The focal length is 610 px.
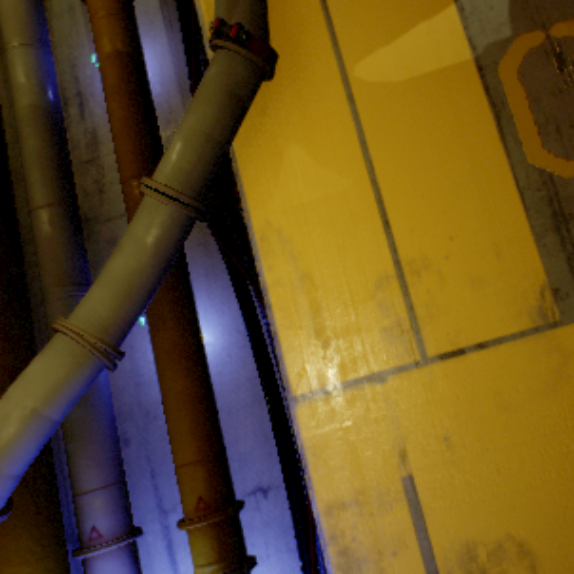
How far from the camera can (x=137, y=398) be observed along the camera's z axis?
3.71m

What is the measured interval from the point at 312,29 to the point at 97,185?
1.66 m

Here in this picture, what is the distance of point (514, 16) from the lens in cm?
283

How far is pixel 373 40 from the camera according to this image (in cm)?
304

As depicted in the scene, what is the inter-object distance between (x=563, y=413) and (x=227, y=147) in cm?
196

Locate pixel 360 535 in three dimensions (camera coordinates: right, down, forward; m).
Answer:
(0.35, 1.11, 2.82)

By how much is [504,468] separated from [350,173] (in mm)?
1562

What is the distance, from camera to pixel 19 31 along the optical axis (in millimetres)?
3734

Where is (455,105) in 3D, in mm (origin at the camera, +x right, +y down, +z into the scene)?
(844, -909, 2876)

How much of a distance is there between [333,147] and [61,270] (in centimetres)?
158

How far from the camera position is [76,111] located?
4.06 m

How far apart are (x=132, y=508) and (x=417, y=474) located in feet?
5.58

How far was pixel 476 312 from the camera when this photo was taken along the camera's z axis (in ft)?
9.02

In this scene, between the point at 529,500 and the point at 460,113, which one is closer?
the point at 529,500

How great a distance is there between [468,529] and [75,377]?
1808mm

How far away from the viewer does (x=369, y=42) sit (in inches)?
120

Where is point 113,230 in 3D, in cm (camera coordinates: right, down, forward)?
(-100, -35, 388)

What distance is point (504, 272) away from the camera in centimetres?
273

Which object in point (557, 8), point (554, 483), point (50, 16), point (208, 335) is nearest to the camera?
point (554, 483)

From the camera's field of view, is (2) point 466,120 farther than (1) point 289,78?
No

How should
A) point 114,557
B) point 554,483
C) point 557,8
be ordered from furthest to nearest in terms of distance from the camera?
point 114,557, point 557,8, point 554,483

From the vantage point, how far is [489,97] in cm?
283
